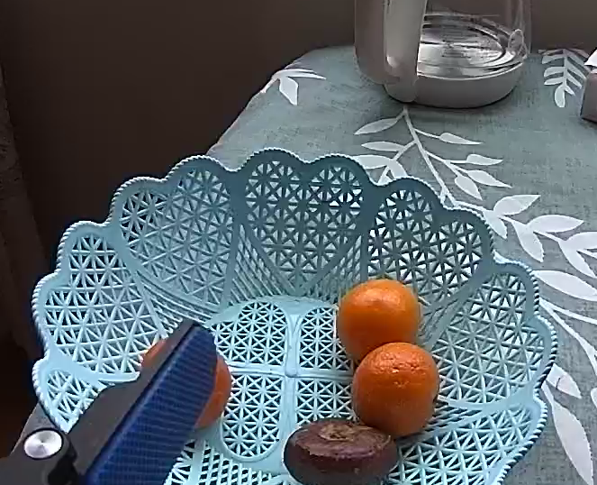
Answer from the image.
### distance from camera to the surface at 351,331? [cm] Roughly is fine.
25cm

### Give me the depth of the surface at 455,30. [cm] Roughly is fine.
46cm

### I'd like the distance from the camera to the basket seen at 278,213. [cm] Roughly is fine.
31cm

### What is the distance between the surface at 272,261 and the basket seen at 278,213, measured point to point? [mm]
27mm

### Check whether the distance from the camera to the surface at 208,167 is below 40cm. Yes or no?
yes

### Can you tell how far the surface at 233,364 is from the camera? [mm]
261mm

